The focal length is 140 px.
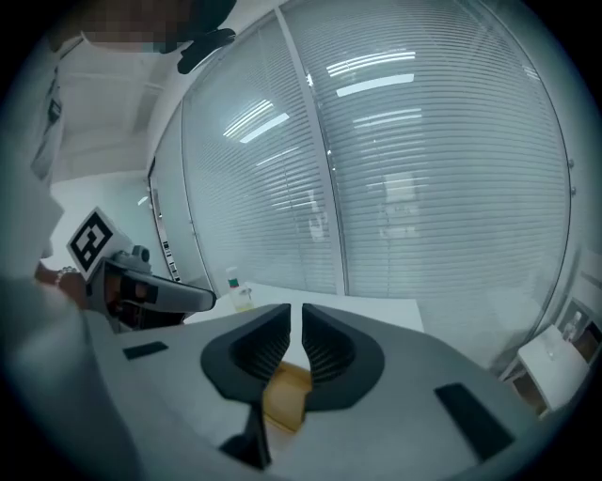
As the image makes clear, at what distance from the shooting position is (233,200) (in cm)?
67.7

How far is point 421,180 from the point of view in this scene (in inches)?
12.37

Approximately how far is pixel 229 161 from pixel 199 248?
29.02 inches

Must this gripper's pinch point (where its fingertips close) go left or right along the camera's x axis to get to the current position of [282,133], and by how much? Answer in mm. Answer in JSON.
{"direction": "left", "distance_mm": 66}

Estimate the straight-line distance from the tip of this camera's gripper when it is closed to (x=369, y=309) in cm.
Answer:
39.8

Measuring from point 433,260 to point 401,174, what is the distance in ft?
0.918

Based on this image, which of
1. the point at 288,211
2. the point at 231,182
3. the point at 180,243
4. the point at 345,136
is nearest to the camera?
the point at 345,136

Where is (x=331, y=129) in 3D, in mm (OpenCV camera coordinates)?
(98, -357, 394)

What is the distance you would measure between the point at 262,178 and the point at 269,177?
0.037 m

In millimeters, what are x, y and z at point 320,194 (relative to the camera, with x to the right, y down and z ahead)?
(64, -149, 476)

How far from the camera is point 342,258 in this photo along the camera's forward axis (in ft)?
1.525

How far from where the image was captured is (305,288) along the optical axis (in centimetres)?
59.6

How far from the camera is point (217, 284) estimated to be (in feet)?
3.212

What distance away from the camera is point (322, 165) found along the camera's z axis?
1.346 feet

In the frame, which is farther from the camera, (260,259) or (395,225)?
(260,259)

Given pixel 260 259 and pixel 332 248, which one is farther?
pixel 260 259

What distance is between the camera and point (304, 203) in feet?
1.684

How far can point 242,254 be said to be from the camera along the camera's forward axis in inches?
29.25

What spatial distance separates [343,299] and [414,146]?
0.539m

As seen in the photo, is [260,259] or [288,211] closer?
[288,211]

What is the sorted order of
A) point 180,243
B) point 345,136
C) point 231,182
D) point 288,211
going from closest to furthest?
point 345,136, point 288,211, point 231,182, point 180,243

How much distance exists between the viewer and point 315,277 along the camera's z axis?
561 millimetres

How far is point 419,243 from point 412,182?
18.1 cm

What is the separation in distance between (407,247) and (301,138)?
51.1cm

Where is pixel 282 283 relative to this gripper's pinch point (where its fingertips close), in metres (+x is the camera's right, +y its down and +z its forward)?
(-0.083, 0.162, 0.544)

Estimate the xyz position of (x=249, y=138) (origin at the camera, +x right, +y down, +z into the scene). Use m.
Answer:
(-0.235, -0.451, 0.547)

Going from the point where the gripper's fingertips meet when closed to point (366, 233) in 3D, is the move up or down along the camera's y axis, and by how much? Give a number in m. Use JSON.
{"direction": "up", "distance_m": 0.067}
